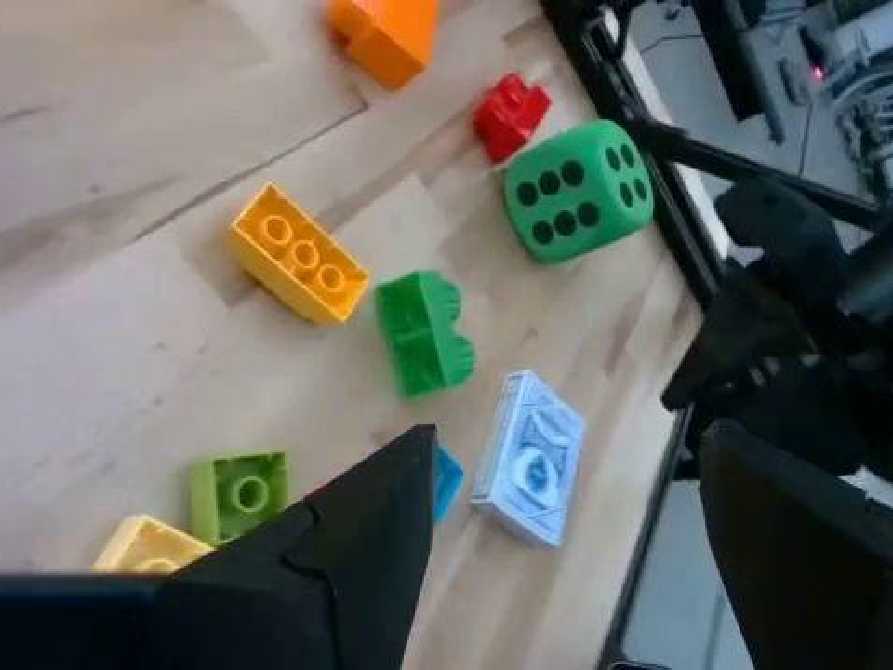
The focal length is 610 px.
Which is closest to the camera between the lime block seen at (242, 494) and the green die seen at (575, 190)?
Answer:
Closer: the lime block
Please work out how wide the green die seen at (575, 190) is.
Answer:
I'd say 0.102 meters.
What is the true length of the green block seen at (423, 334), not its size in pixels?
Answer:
Estimated 0.062 meters.
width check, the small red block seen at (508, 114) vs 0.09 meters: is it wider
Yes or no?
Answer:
no
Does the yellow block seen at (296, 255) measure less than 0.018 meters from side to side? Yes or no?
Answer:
no
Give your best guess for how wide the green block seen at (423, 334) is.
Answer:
0.040 meters wide.
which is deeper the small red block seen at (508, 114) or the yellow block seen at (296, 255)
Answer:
That's the small red block.
